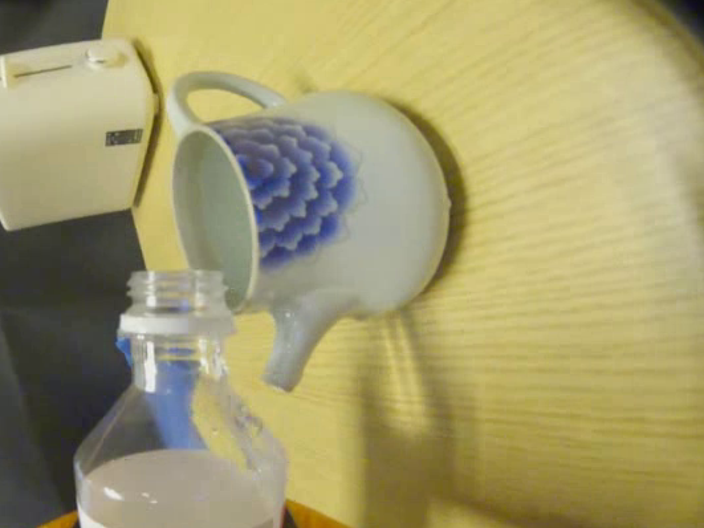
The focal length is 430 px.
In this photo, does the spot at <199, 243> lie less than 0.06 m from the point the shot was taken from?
nope
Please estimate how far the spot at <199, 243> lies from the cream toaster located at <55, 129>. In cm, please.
about 25.3 cm
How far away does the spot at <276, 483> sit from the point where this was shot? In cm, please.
about 9.3 cm
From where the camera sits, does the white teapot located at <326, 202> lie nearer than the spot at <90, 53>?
yep
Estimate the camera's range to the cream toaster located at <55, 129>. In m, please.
about 0.271 m
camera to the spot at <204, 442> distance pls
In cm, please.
about 8.7 cm
